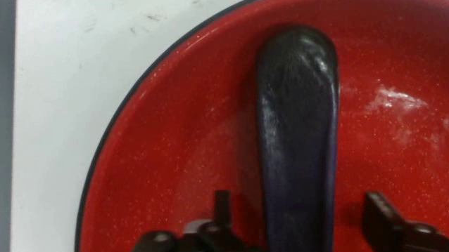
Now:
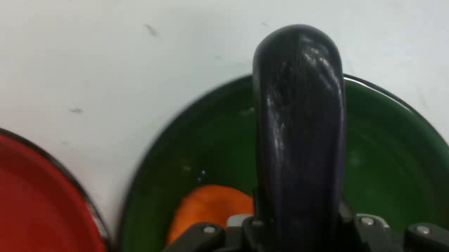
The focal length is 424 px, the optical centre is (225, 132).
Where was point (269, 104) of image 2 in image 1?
moved
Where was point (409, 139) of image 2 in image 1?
out of view
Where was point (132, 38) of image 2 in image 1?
out of view
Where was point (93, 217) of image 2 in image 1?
out of view
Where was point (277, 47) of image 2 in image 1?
moved
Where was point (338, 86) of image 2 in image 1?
moved
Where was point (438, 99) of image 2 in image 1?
out of view
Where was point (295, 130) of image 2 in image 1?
moved
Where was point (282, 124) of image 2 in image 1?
moved
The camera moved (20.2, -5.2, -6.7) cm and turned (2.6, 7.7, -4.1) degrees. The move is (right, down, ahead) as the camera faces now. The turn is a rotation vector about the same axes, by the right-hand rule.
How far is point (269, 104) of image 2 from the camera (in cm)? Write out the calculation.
Match in image 1: it moved, so can't triangulate
Depth: about 14.7 cm
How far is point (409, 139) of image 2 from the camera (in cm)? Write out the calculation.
Match in image 1: out of view, so can't triangulate
Depth: about 29.9 cm
